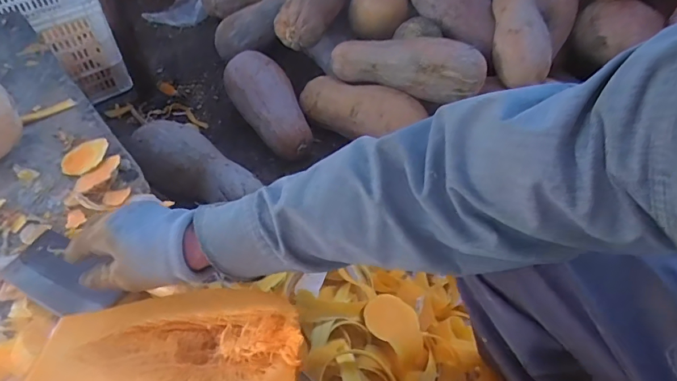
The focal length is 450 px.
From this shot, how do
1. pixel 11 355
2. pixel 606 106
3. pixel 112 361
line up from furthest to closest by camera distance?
pixel 11 355 → pixel 112 361 → pixel 606 106

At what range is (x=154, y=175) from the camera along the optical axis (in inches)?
42.62

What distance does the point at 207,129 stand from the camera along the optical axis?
4.157 feet

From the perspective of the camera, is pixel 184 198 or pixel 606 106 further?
pixel 184 198

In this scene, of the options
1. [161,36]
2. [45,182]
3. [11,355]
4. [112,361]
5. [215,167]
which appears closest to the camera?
[112,361]

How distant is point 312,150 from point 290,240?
31.06 inches

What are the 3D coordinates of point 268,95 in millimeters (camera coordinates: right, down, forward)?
(-179, -243, 1147)

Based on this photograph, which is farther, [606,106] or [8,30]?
[8,30]

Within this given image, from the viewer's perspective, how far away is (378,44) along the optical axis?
1.140 m

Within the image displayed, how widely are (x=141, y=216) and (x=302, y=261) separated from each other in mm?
158

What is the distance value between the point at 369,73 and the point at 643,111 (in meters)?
0.927

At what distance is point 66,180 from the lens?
0.686 m

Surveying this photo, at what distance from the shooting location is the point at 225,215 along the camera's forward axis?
425 mm

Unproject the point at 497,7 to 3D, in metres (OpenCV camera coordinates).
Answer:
(0.368, -0.423, 1.042)

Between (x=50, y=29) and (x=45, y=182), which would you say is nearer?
(x=45, y=182)

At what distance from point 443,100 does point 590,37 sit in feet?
1.350

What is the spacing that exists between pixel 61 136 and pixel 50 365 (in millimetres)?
494

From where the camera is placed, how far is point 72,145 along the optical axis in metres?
0.743

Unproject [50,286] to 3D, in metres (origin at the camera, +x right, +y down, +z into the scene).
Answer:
(-0.347, 0.116, 0.543)

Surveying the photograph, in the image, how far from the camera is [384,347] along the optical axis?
638mm

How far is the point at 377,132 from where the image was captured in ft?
3.615

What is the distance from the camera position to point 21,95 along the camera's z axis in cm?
83.8

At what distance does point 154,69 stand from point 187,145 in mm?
625
